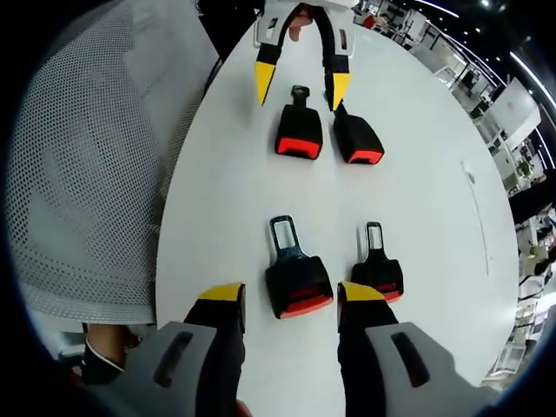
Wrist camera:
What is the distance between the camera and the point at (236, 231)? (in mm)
164 mm.
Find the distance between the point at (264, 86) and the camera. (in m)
The camera is 0.160 m from the point at (264, 86).
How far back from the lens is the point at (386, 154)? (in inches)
Approximately 9.3 in.
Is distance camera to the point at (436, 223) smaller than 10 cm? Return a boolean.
False
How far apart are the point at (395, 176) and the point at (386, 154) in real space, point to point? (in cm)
Looks like 3.9 cm.
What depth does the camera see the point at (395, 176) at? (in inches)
The point at (395, 176) sits about 8.8 in away.
